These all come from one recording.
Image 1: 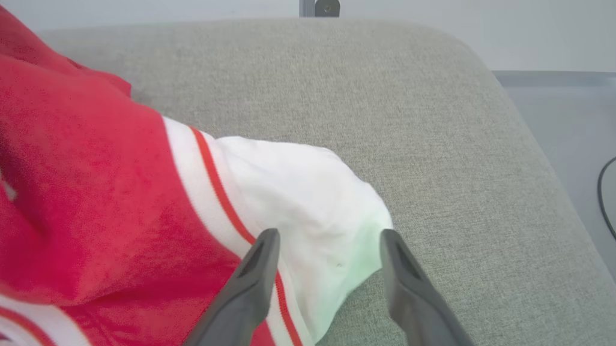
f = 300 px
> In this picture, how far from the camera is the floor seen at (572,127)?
That's 28.5 inches.
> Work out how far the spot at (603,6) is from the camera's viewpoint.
It's 22.7 inches away.
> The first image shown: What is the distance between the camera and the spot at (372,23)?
The spot at (372,23) sits about 11.9 inches away.
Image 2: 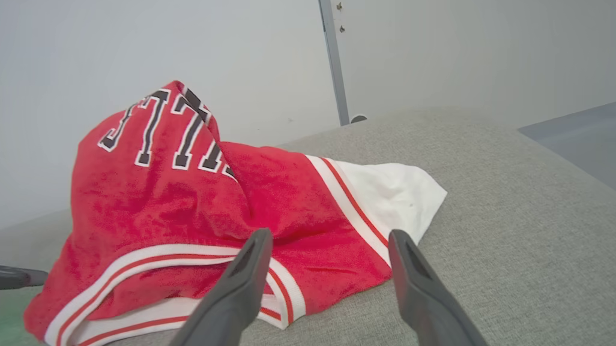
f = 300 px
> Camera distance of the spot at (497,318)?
It's 6.3 inches away.
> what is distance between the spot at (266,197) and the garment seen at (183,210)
roughly 2.2 inches
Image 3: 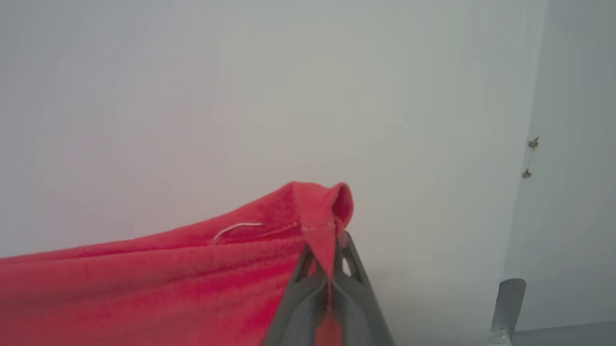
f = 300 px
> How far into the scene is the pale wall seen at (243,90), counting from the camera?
Approximately 9.5 inches.
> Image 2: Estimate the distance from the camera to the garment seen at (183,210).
The garment seen at (183,210) sits about 8.0 inches away.
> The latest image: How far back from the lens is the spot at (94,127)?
Close to 10.6 inches.
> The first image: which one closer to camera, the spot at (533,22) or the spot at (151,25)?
The spot at (151,25), it seems.
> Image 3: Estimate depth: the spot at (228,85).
It's about 9.5 inches away.
